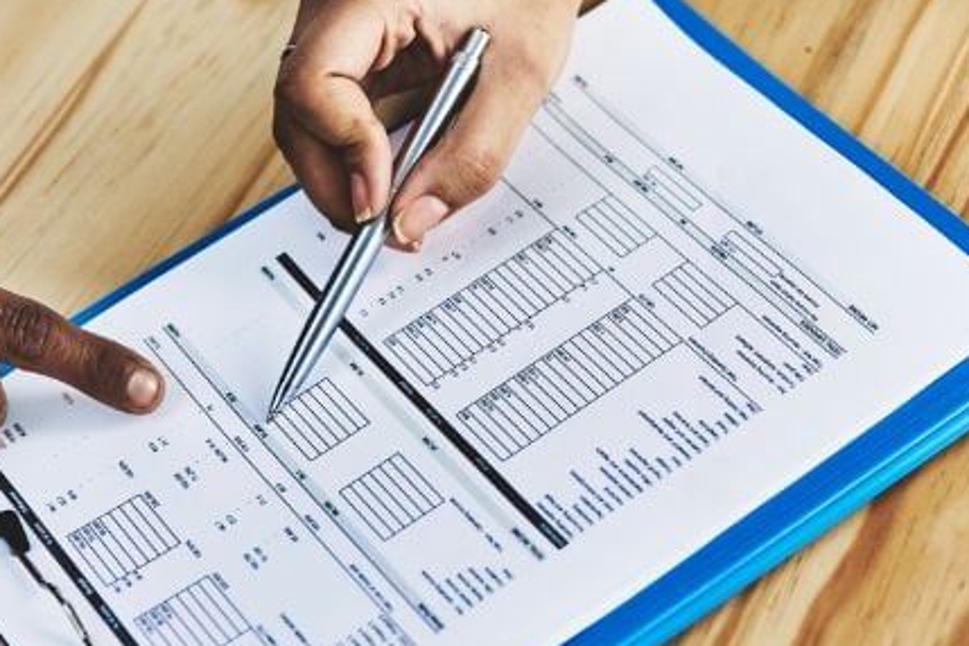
What's the span of the silver pen at pixel x=376, y=227 along its longest direction? Tell me briefly. Around 145 mm long.
What is the distance between the camera and the silver pen at pixel x=376, y=227? Tell me briefly. Close to 922 mm.
